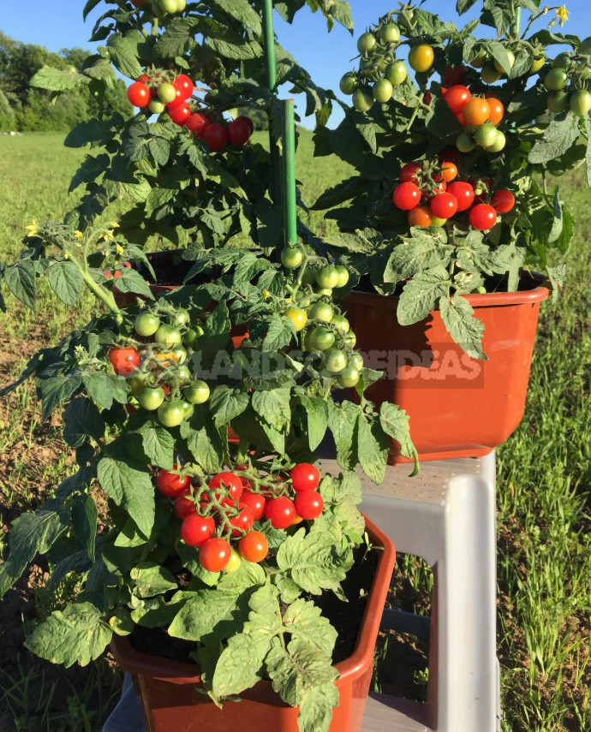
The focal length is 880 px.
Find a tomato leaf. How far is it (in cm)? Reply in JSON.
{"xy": [71, 636], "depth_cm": 80.2}
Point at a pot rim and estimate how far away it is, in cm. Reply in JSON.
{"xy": [343, 667], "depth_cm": 77.9}
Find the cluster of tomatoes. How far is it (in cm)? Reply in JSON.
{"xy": [239, 511], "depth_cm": 76.6}
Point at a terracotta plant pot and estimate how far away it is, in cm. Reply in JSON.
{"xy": [448, 372], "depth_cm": 91.1}
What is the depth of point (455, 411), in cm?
93.1
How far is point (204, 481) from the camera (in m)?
0.76
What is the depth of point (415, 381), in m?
0.91
